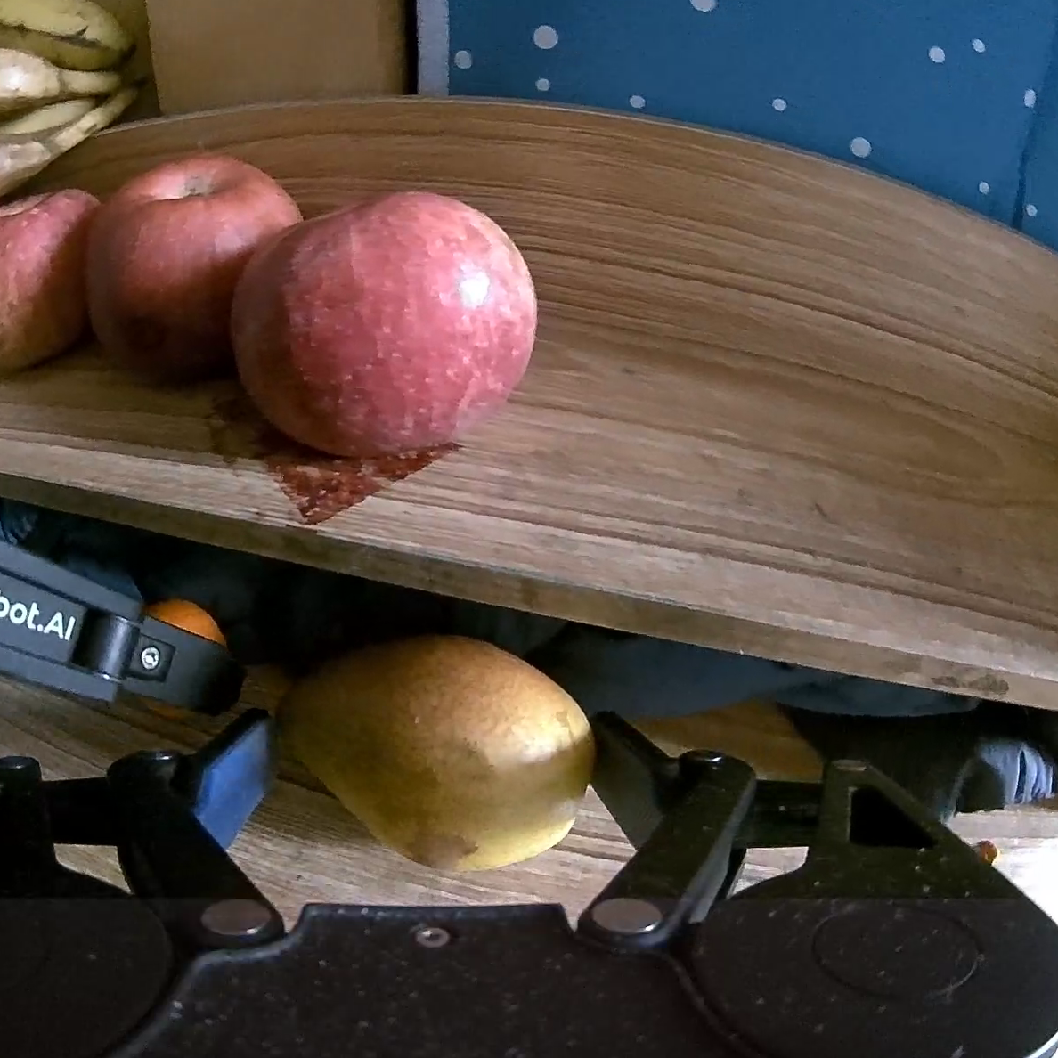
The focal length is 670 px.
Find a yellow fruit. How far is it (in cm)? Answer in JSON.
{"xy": [447, 744], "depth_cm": 11.5}
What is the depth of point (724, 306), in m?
0.18
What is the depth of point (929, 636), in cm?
11.5
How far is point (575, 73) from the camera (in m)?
0.15
